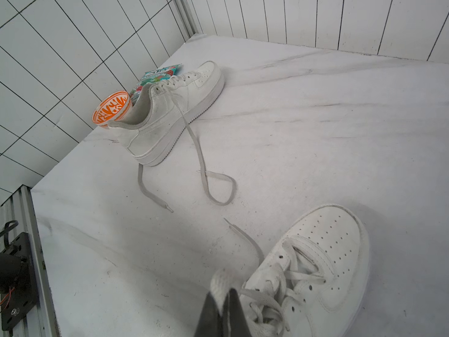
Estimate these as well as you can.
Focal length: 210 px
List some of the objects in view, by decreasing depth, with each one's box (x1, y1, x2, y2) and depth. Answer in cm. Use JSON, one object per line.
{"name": "teal plastic packet", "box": [131, 64, 182, 104], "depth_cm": 61.0}
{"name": "orange and white container", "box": [92, 90, 132, 129], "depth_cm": 56.4}

